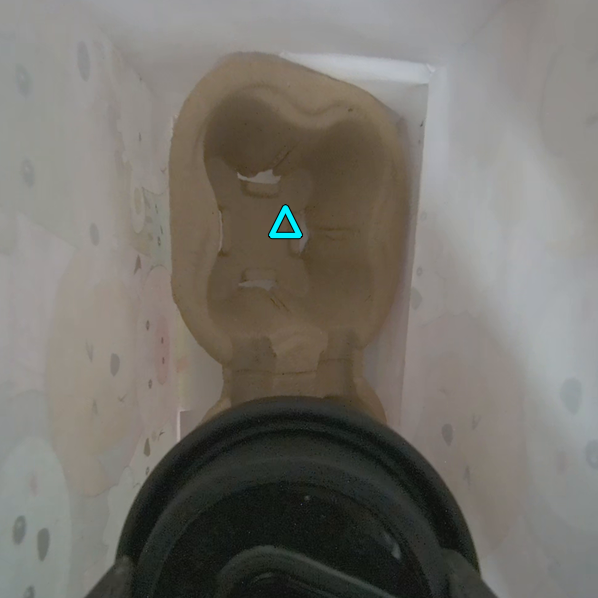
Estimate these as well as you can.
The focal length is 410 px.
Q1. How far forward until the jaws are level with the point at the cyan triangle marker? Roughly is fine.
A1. 16 cm

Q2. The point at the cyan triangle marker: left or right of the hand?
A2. right

